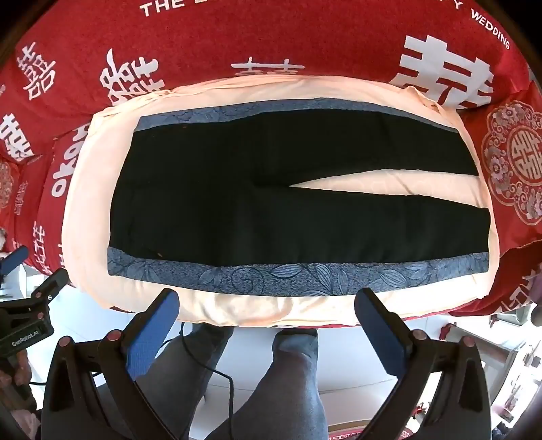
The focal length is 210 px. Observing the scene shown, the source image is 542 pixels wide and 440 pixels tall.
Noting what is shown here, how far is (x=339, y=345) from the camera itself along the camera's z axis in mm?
755

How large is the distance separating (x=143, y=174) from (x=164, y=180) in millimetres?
55

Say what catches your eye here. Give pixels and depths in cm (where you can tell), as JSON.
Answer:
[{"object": "red embroidered cushion", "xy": [515, 159]}, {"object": "black cable", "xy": [231, 390]}, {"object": "red bedspread", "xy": [305, 41]}, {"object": "peach cloth", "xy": [91, 190], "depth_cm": 37.0}]

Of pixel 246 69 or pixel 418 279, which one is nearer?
pixel 418 279

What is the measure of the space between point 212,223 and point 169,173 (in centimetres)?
13.8

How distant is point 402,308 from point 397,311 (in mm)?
11

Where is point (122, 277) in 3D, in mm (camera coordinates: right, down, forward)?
(-289, 95, 344)

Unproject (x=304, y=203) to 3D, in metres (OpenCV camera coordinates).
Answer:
(0.056, -0.038, 0.294)

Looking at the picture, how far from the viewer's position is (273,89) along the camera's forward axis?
1.272ft

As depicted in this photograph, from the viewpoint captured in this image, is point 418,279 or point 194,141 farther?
point 194,141

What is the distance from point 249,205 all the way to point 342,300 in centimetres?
21.1

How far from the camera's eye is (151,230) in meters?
0.33

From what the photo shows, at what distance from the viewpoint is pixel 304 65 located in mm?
325

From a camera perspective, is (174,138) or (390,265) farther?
(174,138)

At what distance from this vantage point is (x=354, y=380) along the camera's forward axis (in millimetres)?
726

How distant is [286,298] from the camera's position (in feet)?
1.06

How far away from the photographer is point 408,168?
0.31 metres

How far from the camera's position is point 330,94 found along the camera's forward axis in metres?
0.36
